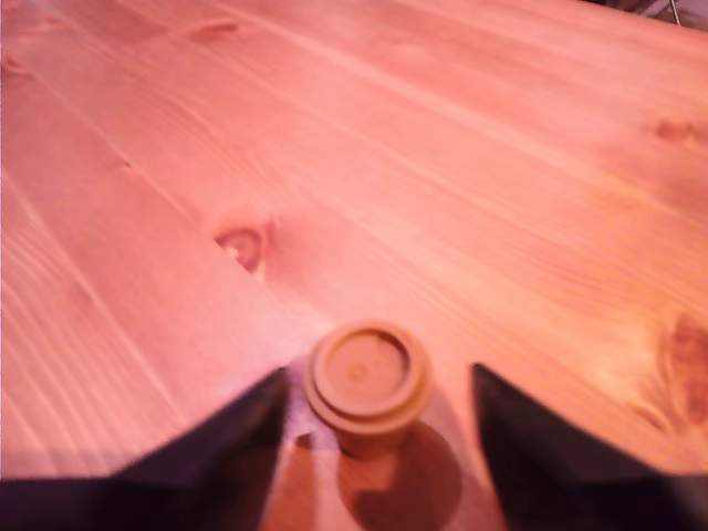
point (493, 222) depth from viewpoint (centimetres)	20
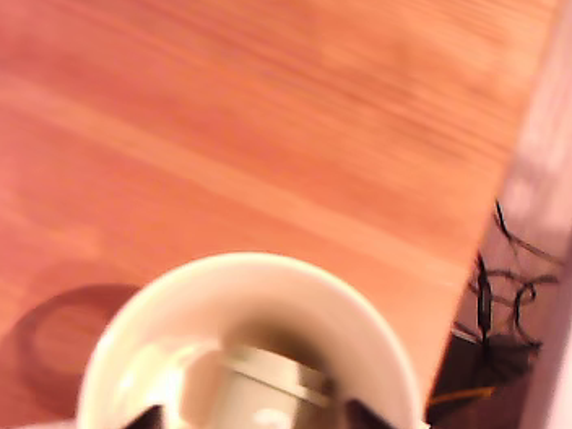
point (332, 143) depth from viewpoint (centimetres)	29
